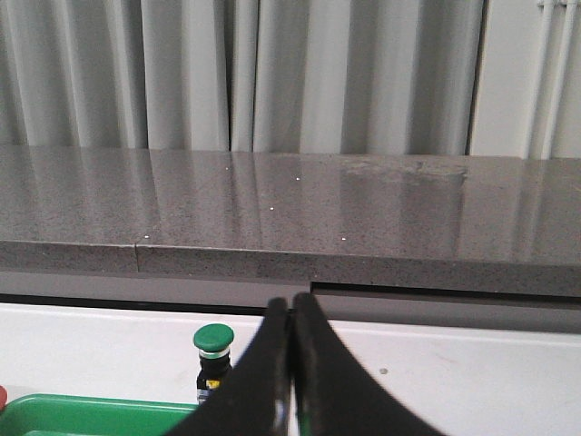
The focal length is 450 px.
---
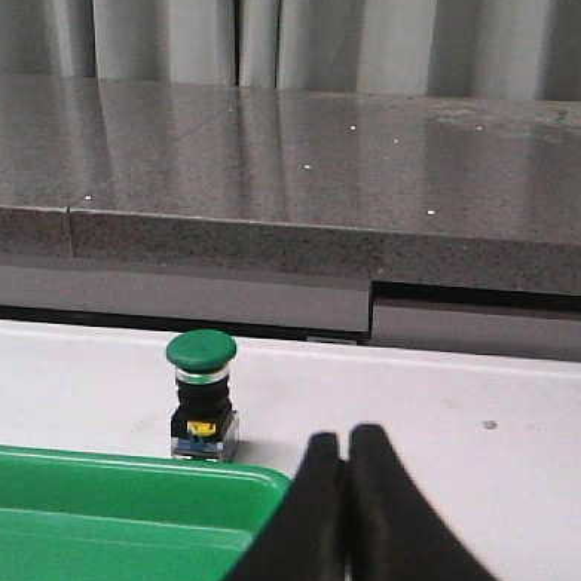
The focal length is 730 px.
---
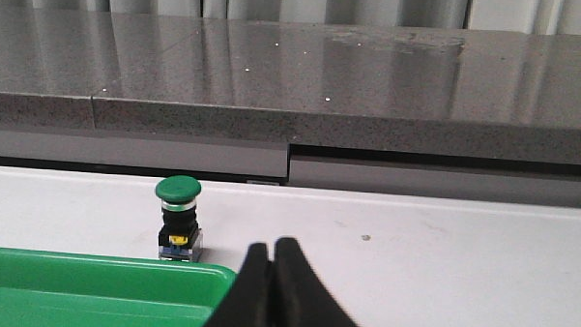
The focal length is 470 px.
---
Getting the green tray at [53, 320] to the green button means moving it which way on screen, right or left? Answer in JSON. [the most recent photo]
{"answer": "right"}
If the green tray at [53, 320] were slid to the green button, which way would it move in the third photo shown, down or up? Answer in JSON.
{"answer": "up"}
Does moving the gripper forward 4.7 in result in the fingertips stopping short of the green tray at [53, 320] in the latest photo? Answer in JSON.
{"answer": true}
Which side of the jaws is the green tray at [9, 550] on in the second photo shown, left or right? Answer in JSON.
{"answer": "left"}
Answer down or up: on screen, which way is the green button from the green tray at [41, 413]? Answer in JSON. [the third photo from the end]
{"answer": "up"}
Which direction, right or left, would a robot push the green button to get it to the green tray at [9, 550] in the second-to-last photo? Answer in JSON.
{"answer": "left"}
